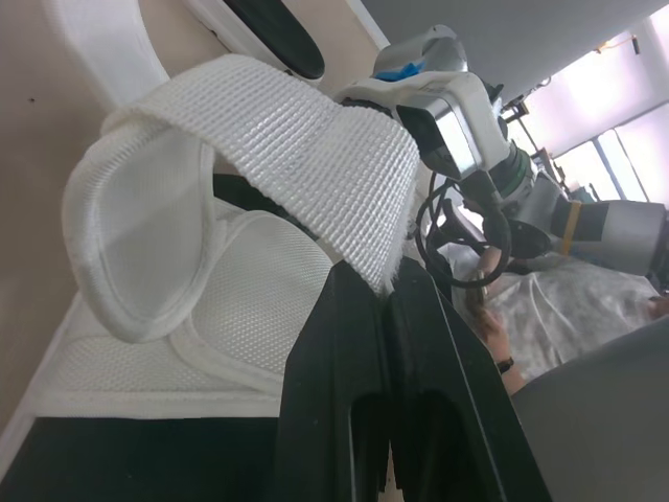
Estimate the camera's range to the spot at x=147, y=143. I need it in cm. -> 8.0
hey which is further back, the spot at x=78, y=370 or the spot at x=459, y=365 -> spot at x=78, y=370
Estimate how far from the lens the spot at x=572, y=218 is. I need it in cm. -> 36.2
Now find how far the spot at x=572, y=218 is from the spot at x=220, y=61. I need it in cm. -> 36.4
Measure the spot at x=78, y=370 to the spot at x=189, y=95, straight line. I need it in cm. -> 9.0
